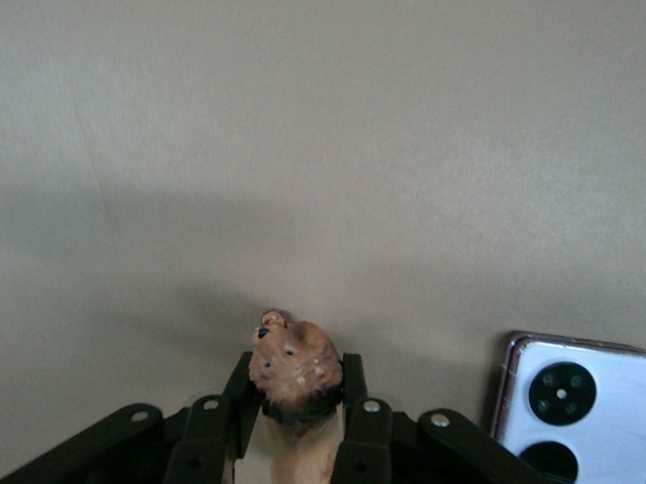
Give me the depth of the lion statue @ column 294, row 376. A rough figure will do. 13 centimeters.
Estimate the depth separation of point column 487, row 418 relative to point column 278, row 337. A rough figure will do. 7 centimeters.
quick q: point column 328, row 71 under 10 centimeters from the cam? No.
Estimate how far from the lens point column 456, row 263 is. A rough figure will do. 19 centimeters.
Point column 302, row 261 — depth? A rough figure will do. 19 centimeters.
distance camera point column 137, row 267
A rough figure will do. 19 centimeters.
